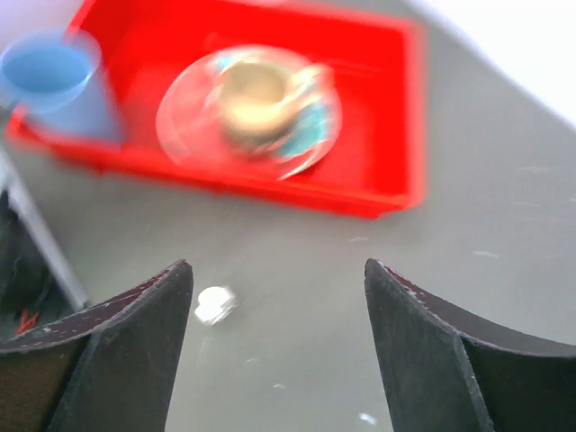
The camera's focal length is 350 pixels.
**Question:** Is the spot at (398, 307) nearer to the camera than the spot at (227, 317), or the other way round?
**Answer:** The spot at (398, 307)

**Question:** Is the spot at (56, 341) nearer to the camera than the blue cup seen at (54, 81), or the other way round?
**Answer:** The spot at (56, 341)

**Question:** Is the spot at (293, 87) nearer to the camera than the spot at (551, 67), or the other way round?
**Answer:** The spot at (293, 87)

